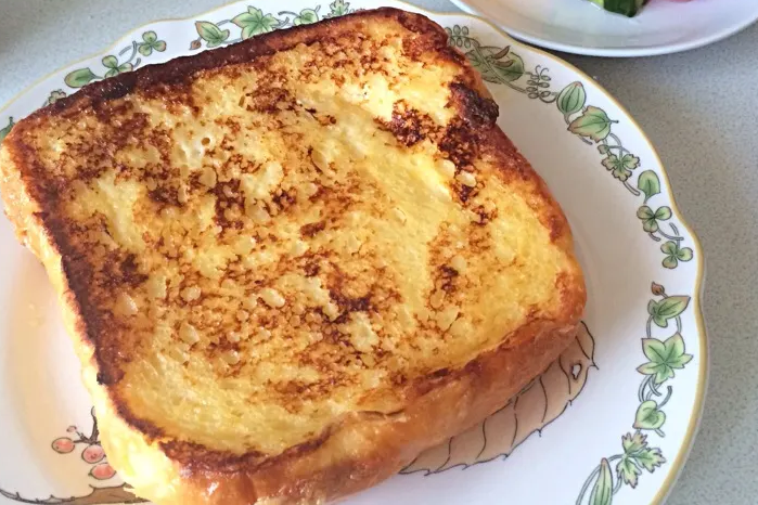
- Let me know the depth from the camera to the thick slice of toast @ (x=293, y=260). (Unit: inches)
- roughly 11.9 inches
